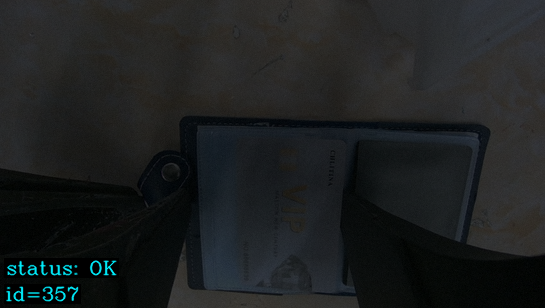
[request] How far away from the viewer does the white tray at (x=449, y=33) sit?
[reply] approximately 9.4 cm
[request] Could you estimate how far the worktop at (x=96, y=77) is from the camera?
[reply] approximately 14.2 cm
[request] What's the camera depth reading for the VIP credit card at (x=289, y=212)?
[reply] approximately 14.9 cm
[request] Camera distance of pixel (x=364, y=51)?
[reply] approximately 13.6 cm
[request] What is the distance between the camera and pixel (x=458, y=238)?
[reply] approximately 14.8 cm
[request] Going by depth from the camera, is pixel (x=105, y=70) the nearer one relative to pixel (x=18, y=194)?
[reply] nope
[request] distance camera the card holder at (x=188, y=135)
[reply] approximately 14.6 cm
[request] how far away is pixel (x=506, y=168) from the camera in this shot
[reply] approximately 14.8 cm
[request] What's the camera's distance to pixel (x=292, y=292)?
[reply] approximately 16.0 cm
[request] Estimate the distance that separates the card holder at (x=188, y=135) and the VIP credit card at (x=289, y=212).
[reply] approximately 6.7 cm
